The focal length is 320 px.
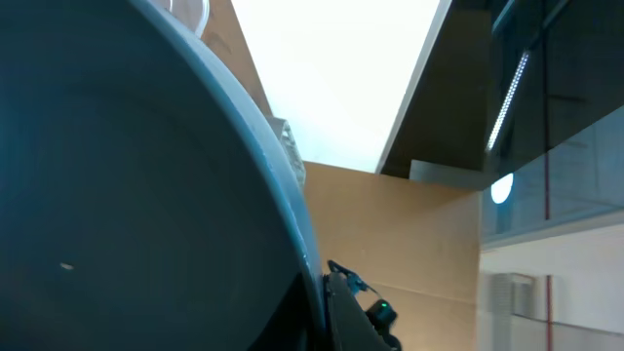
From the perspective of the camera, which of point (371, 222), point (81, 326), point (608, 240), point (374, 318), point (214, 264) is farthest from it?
point (608, 240)

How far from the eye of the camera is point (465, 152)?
2445 mm

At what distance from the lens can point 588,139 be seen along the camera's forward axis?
2188mm

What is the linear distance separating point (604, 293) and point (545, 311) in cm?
52.4

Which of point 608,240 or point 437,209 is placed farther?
point 608,240

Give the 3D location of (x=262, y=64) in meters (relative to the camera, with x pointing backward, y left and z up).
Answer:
(-0.749, 0.122, 0.264)

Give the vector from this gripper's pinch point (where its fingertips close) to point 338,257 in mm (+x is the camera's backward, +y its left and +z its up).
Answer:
(-1104, -94, -275)

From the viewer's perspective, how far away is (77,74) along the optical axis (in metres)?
0.11

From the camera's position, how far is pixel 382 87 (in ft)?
2.48

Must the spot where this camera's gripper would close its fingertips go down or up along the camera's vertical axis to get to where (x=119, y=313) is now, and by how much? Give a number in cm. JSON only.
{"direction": "down", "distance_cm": 3.0}

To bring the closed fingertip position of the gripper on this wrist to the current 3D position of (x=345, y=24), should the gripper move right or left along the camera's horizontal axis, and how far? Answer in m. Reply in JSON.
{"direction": "right", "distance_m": 0.058}

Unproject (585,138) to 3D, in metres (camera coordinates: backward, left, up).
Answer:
(-2.210, -1.914, 0.265)

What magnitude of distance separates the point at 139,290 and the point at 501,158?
308.4cm

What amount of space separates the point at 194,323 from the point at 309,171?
117.8cm

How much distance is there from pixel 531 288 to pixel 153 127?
11.018 feet

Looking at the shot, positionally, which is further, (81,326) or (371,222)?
(371,222)

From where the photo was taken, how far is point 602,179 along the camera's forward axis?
2.10 m

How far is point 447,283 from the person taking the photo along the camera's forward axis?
1182 millimetres

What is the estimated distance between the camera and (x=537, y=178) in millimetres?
2577

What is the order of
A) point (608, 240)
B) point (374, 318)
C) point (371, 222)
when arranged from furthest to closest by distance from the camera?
point (608, 240)
point (371, 222)
point (374, 318)

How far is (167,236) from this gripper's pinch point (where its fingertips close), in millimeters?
69

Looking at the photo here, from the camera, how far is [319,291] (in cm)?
7.5

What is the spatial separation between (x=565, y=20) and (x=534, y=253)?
6.037ft

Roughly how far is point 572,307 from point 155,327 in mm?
3129

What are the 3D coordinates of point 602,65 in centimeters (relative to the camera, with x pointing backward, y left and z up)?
(-209.8, -192.4, 74.0)

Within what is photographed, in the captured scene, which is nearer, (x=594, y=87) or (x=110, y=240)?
(x=110, y=240)

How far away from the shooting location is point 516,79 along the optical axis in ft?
8.68
